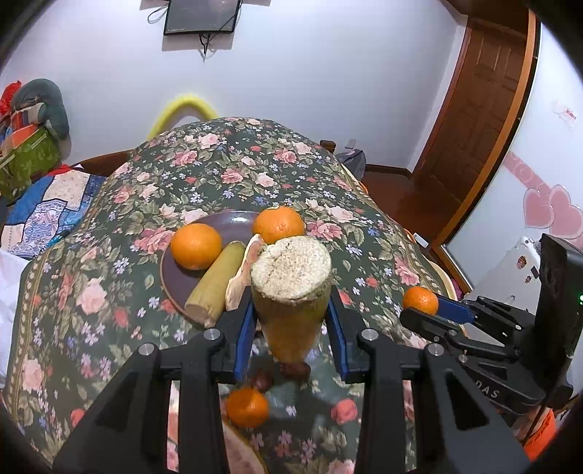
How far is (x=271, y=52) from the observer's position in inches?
39.99

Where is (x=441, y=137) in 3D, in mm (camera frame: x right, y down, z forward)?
(1415, -931, 1638)

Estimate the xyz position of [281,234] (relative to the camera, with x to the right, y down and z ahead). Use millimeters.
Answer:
(-13, -1, 267)

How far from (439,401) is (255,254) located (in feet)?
0.74

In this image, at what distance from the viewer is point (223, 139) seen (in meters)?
0.49

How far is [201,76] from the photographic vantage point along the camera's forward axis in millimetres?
992

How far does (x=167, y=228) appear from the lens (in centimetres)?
30.4

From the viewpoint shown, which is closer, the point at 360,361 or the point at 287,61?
the point at 360,361

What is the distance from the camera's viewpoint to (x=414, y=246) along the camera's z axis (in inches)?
15.85

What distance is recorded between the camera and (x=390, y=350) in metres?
0.07

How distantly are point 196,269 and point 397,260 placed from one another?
31.1 cm

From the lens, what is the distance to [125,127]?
39.05 inches

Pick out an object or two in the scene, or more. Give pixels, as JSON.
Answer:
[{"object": "patchwork blue quilt", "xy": [54, 204]}, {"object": "brown wooden door", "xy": [484, 109]}]

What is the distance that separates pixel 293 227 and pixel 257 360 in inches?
6.27

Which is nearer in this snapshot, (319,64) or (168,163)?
(168,163)

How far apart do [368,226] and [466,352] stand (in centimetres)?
30.5

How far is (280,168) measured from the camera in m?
0.50
